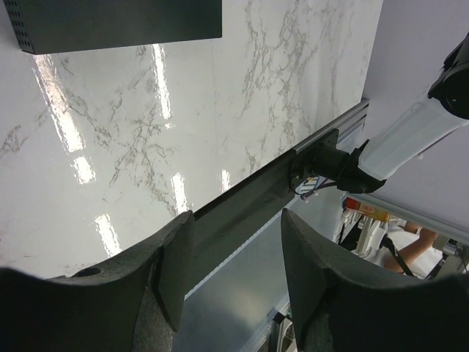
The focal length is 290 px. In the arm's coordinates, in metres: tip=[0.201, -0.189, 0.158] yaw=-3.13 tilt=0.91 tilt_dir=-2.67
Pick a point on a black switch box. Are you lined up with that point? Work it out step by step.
Black switch box: pixel (47, 26)
Going straight down, the gripper lands at: (97, 140)
Offset right in the image ≈ -0.021 m
Offset up in the image ≈ 0.085 m
Image right, in the arm's axes = (cos(yaw), sin(yaw)) = (cos(-3.13), sin(-3.13)) = (-1.000, -0.012)
Image up, in the arm's axes = (-sin(yaw), cos(yaw)) = (0.012, -1.000)
Move = offset right × image right + offset up × image up = -0.021 × (-1.000, -0.012) + 0.085 × (0.012, -1.000) = (0.022, -0.085) m
Target = tip + move = (0.201, -0.189) + (0.022, -0.085) = (0.223, -0.274) m
Distance to move = √(0.022² + (-0.085)²) = 0.088 m
Lined up (within 0.02 m)? 0.088 ≥ 0.02, so no
